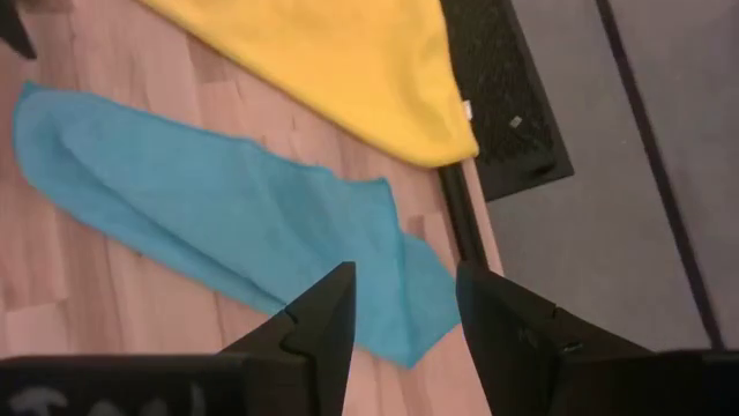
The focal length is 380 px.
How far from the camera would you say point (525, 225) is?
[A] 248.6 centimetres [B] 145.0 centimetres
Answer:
[B]
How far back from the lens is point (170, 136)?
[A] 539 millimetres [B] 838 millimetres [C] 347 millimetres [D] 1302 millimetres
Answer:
[C]
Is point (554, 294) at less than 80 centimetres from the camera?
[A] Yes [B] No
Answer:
[B]
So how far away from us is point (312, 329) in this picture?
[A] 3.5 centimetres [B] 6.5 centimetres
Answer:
[B]
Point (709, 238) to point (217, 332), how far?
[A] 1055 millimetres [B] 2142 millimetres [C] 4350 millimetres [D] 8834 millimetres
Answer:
[B]
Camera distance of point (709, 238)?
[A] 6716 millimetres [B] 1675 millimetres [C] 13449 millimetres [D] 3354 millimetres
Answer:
[B]
